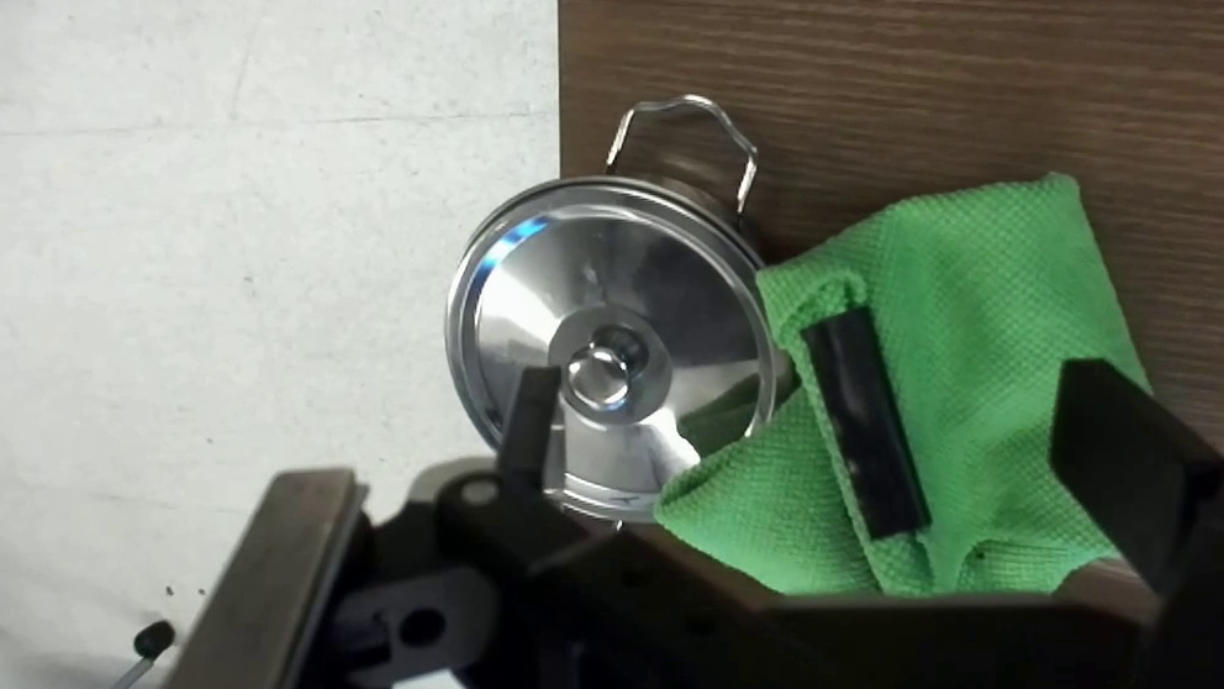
Operator: How long do you think the black strip seen at column 866, row 425 is? [cm] Return JSON.
Robot: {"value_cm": 5.5}
Operator: What would you say the width of the black strip seen at column 866, row 425 is? [cm] Return JSON.
Robot: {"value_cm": 1.6}
Operator: Which is farther out, the green towel seen at column 1000, row 310 or the lidded metal pot seen at column 624, row 329? Return JSON.
Robot: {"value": "lidded metal pot"}
